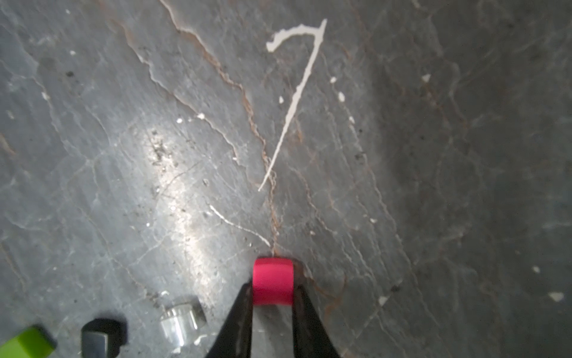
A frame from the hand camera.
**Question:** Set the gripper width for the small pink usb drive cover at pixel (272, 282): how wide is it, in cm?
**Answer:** About 1.8 cm.

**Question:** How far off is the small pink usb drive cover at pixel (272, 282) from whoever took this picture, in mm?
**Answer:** About 88 mm.

